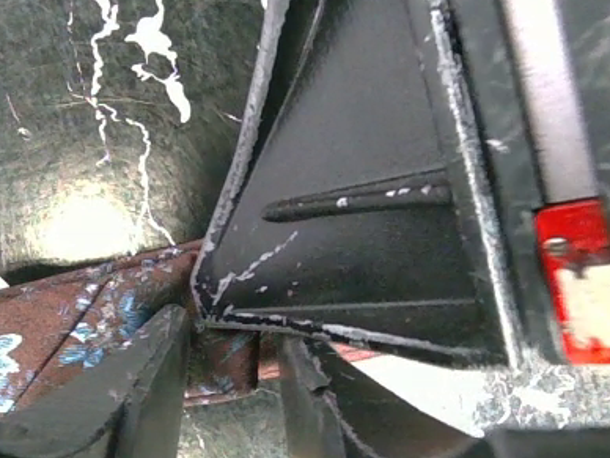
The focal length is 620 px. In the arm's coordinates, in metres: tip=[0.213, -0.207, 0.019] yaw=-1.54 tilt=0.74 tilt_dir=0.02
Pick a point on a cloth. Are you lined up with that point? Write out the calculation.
Cloth: pixel (18, 342)
Spot straight below the gripper: (229, 315)
Gap right in the image ≈ -0.051 m
Gap up in the image ≈ -0.004 m
Image right, in the arm's axes = (cos(yaw), sin(yaw)) = (cos(-1.54), sin(-1.54)) = (0.031, -1.000)
Image up, in the arm's axes = (-sin(yaw), cos(yaw)) = (1.000, 0.031)
Move = gap right * image right + gap up * image up = -0.051 * (0.031, -1.000) + (-0.004) * (1.000, 0.031) = (-0.006, 0.051) m
New position = tip + move = (0.213, -0.207) + (-0.006, 0.051) = (0.207, -0.156) m
Distance to move = sqrt((-0.006)^2 + 0.051^2) = 0.051 m
Lined up (within 0.02 m)? 0.051 >= 0.02, so no
